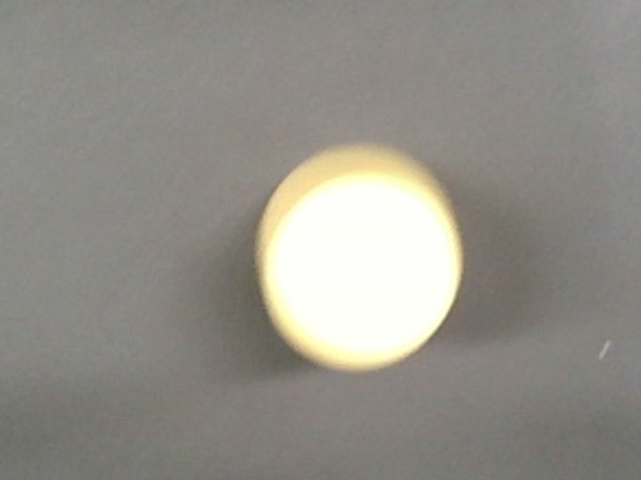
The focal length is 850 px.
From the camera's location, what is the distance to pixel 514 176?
13.06 inches

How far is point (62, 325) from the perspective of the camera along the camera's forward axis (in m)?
0.335

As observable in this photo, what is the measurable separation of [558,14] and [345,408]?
176 mm

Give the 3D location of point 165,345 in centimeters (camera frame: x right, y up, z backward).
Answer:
(-6.1, -4.2, -33.6)

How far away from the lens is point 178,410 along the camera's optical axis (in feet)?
1.112

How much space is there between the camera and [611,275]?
336mm

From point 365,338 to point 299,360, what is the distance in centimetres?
9.0

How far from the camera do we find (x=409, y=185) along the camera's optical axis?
280mm

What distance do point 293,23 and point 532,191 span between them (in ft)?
0.373

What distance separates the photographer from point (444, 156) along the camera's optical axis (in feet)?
1.085

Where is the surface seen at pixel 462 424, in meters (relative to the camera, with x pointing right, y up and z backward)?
(0.057, -0.075, -0.341)

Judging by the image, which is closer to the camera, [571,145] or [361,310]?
[361,310]

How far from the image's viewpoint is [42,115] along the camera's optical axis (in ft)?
1.073

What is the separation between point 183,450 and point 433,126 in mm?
162

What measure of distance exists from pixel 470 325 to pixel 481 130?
0.077 m

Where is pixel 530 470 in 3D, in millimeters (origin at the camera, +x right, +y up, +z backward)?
(86, -94, -343)

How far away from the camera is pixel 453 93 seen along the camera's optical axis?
0.328m

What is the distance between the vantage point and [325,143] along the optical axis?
1.081ft

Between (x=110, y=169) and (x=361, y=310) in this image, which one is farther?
(x=110, y=169)

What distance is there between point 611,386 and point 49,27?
0.262 metres
